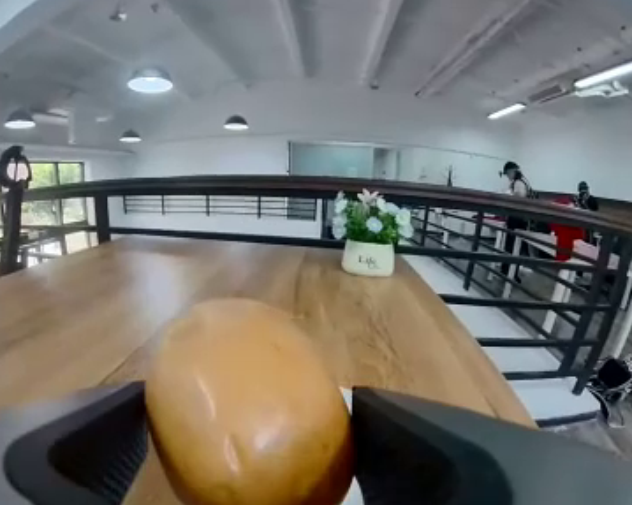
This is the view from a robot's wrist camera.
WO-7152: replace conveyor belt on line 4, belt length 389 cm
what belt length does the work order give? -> The work order gives a belt length of 389 cm.
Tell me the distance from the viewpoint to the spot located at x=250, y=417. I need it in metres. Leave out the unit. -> 0.06
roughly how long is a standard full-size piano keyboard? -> About 1.2 m
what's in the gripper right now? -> It has a smooth, rounded orange-brown object between its jaws.
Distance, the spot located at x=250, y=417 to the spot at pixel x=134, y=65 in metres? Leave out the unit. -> 6.05
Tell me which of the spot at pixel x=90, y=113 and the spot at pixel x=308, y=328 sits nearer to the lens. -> spot at pixel x=308, y=328
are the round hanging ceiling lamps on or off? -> They're on
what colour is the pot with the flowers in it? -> White or cream
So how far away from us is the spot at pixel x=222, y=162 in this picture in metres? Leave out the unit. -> 5.94
